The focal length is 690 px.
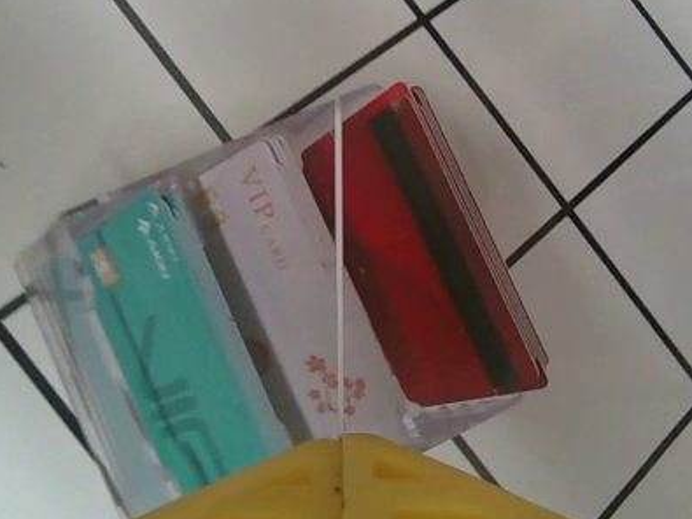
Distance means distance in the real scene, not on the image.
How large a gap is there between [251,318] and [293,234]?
2.7 centimetres

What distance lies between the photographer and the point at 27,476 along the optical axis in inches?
8.56

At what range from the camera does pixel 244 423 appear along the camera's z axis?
0.625 feet

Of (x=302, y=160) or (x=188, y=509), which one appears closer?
(x=188, y=509)

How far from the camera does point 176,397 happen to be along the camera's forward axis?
20.0cm

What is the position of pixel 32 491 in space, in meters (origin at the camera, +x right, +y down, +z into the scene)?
(-0.098, 0.073, 0.217)

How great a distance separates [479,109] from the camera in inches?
11.25

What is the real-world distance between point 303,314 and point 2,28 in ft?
0.486

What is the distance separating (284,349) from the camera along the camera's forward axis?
0.662 feet

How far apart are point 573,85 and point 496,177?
0.199 ft

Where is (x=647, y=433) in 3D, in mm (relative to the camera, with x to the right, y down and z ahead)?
(123, 71, 288)

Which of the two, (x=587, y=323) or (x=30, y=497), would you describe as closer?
(x=30, y=497)

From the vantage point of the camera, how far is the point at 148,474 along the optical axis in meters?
0.200

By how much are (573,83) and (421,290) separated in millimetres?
151

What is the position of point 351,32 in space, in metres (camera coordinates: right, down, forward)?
(0.002, -0.091, 0.273)

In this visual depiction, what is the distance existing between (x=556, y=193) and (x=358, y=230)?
11.5 centimetres

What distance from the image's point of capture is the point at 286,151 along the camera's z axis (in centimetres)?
19.5

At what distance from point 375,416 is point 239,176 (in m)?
0.078

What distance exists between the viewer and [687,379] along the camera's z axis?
0.297 meters

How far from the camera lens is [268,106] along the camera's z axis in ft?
0.847

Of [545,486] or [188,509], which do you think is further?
[545,486]

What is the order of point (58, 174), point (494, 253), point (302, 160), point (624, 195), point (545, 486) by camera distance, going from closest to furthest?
point (494, 253)
point (302, 160)
point (58, 174)
point (545, 486)
point (624, 195)

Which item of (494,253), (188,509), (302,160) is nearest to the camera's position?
(188,509)
